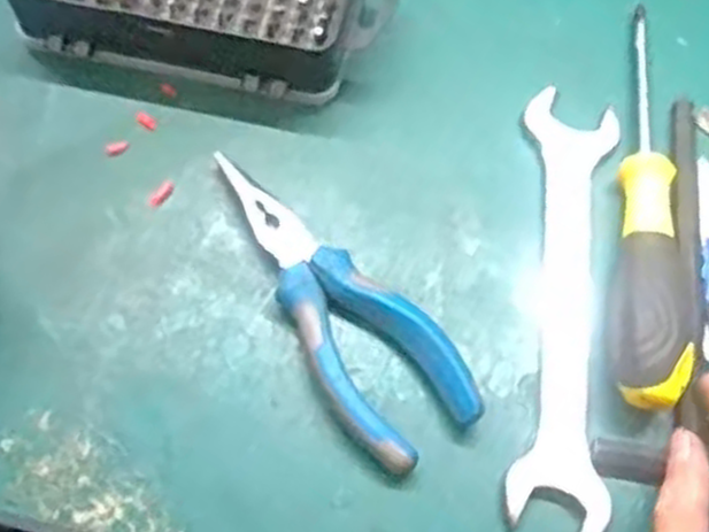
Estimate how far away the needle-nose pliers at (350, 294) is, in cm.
37.4
